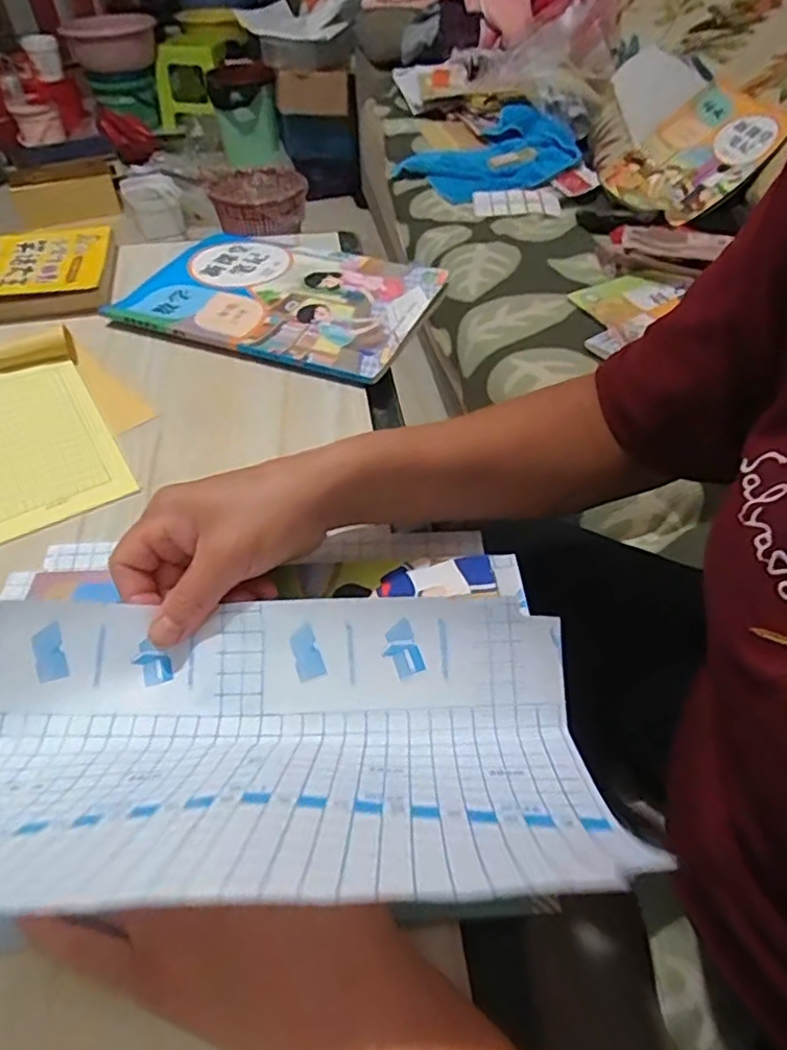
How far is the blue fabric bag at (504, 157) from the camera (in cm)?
125.3
